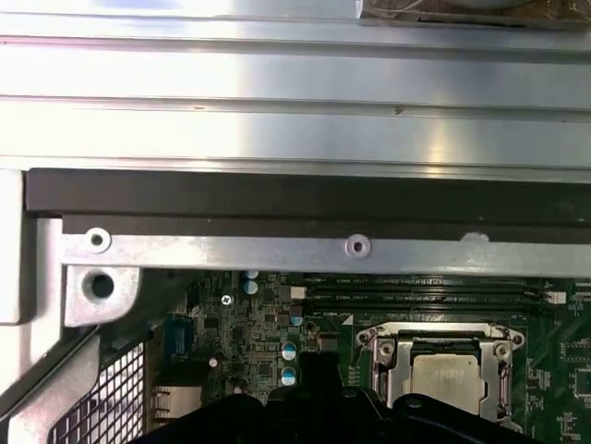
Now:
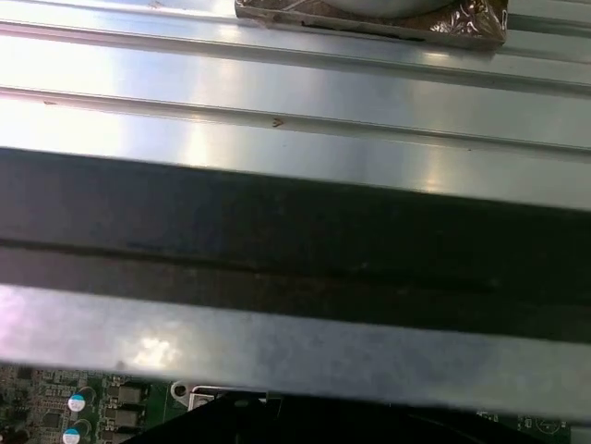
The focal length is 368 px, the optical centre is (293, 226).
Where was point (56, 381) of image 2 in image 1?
[263, 339]
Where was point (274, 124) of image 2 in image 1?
[396, 112]
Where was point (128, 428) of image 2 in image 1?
hidden
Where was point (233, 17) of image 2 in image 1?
[355, 18]
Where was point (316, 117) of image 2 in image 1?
[431, 103]
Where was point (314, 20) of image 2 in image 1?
[430, 16]
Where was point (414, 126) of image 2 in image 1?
[515, 104]
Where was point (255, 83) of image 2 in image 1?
[378, 77]
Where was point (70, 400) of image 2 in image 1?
[283, 352]
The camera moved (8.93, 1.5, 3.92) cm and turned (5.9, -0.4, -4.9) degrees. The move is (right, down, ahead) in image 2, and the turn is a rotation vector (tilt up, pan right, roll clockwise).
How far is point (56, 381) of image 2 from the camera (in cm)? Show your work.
Match in image 1: (263, 339)
Lens distortion: small
Corrected for the turn = (263, 339) rotated by (-5.9, 0.4, 4.9) degrees = (253, 379)
Parallax in x = 253 − 56 = 197 px
Pixels from centre = 253 − 293 = -40 px
Depth = (focal length × move right − pixels from centre × move ahead) ÷ parallax = (368 × 8.93 − (-40) × 3.92) ÷ 197 = (3286.24 − (-156.8)) ÷ 197 = 3443.04 ÷ 197 = 17.5 cm
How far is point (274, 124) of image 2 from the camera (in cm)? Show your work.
Match in image 1: (396, 112)
Lens distortion: small
Corrected for the turn = (396, 112) rotated by (-5.9, 0.4, 4.9) degrees = (404, 161)
Parallax in x = 404 − 274 = 130 px
Pixels from centre = 404 − 293 = 111 px
Depth = (focal length × move right − pixels from centre × move ahead) ÷ parallax = (368 × 8.93 − 111 × 3.92) ÷ 130 = (3286.24 − 435.12) ÷ 130 = 2851.12 ÷ 130 = 21.9 cm
